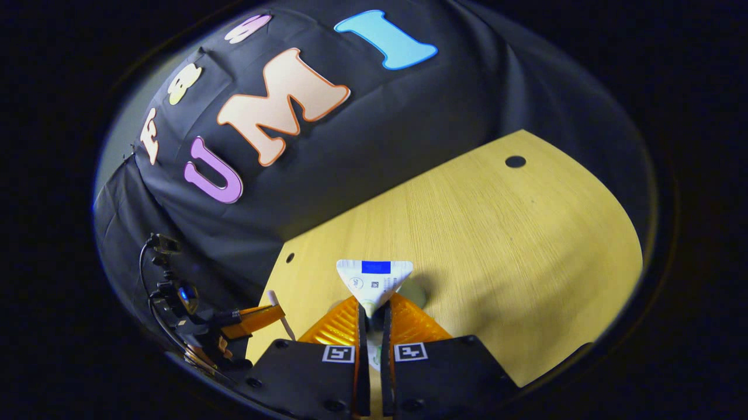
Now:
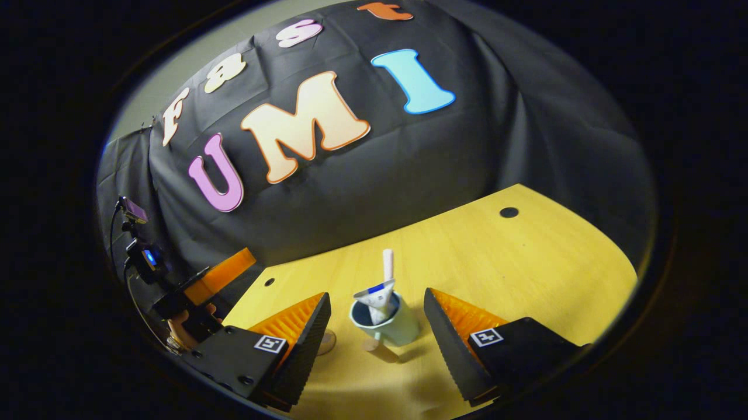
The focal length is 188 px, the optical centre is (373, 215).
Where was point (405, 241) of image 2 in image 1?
[411, 199]
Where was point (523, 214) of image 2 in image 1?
[531, 165]
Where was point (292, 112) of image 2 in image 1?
[264, 95]
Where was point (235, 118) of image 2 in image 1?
[209, 116]
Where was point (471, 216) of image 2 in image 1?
[475, 167]
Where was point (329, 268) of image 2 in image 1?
[341, 233]
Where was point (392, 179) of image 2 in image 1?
[386, 137]
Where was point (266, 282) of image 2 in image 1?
[288, 258]
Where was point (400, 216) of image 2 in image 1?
[401, 172]
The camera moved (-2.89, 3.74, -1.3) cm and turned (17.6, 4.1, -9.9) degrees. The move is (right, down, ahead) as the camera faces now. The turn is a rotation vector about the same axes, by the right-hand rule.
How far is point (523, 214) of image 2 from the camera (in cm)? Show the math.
In image 1: (531, 165)
Lens distortion: too large to triangulate
Estimated depth ≈ 35.9 cm
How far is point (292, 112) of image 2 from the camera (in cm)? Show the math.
In image 1: (264, 95)
Lens distortion: too large to triangulate
Estimated depth ≈ 46.4 cm
